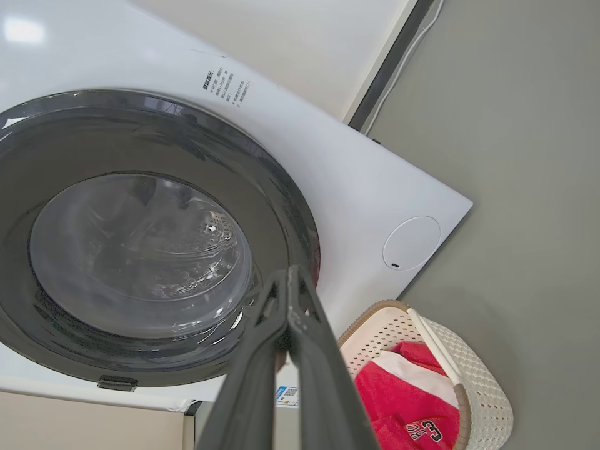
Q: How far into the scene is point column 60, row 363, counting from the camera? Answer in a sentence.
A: Point column 60, row 363 is at a depth of 448mm.
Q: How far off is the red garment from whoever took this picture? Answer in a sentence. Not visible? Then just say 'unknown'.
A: The red garment appears at a camera distance of 460mm.
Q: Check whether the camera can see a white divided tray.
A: no
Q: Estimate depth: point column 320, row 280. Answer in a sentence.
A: The camera is separated from point column 320, row 280 by 501mm.
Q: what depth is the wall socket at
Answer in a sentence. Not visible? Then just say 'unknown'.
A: unknown
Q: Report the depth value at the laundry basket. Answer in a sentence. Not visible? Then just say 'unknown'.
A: The distance from the camera to the laundry basket is 361mm.
